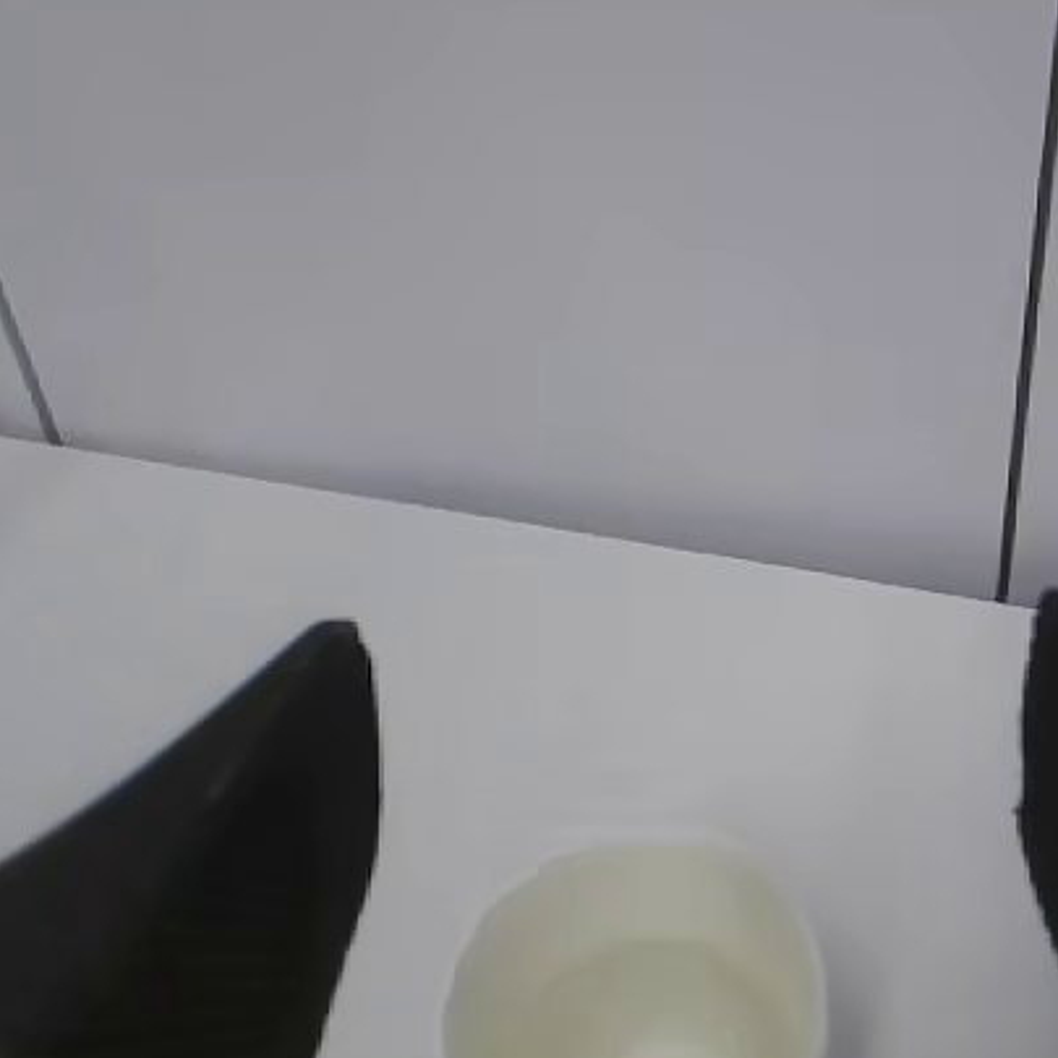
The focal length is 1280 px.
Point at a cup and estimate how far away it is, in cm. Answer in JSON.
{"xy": [633, 980], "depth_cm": 29.9}
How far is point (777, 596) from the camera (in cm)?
45.0
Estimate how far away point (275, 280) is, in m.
0.478
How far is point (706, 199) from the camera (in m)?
0.408
